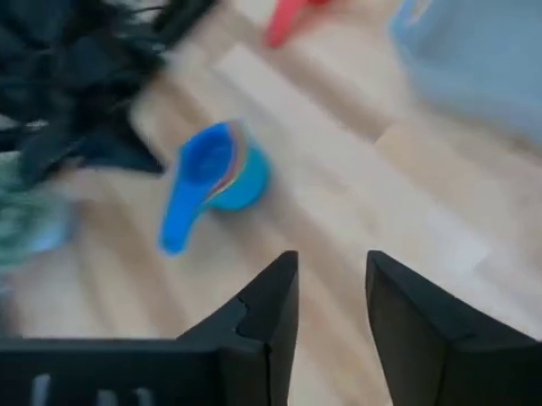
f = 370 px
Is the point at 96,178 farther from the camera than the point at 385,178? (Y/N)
Y
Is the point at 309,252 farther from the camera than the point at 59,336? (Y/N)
N
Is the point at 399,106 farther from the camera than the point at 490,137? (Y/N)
Y
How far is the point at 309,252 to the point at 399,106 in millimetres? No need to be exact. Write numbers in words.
one hundred seventy-six millimetres
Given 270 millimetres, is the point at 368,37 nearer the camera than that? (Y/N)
N
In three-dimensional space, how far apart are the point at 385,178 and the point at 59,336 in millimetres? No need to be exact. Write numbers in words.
four hundred forty-six millimetres
